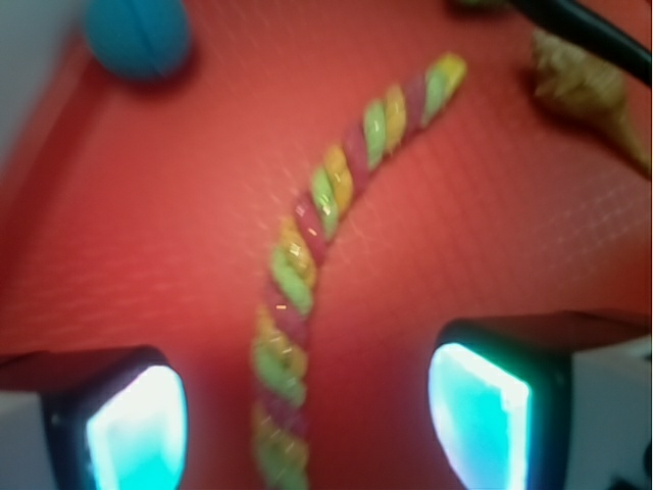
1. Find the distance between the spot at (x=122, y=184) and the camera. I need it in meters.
I'd estimate 0.134 meters.
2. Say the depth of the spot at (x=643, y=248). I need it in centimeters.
13.1 centimeters or so.
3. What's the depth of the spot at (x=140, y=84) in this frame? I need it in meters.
0.138 meters from the camera.
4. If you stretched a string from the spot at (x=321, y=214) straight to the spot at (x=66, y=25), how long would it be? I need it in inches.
My estimate is 5.3 inches.
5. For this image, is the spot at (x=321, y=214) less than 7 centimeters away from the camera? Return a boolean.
false
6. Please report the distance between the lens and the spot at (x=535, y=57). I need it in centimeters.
That's 12.3 centimeters.
